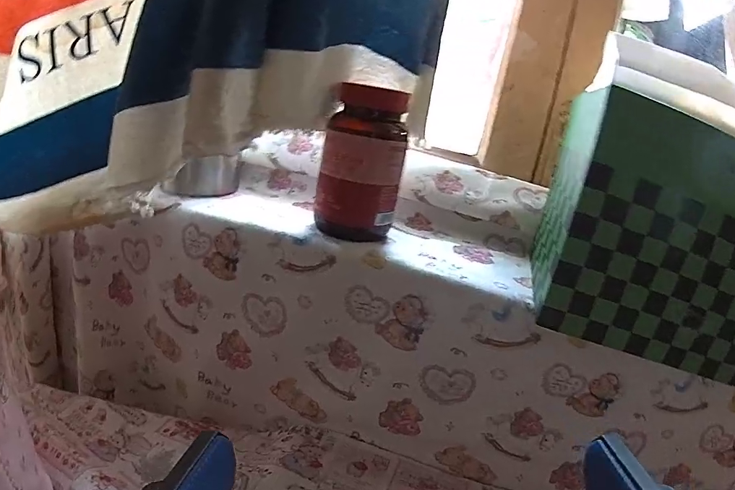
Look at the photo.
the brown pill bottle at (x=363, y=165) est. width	5.2 cm
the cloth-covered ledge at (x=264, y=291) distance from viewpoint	28.6 cm
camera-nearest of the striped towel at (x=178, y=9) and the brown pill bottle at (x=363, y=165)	the striped towel
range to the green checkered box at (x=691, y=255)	19.2 cm
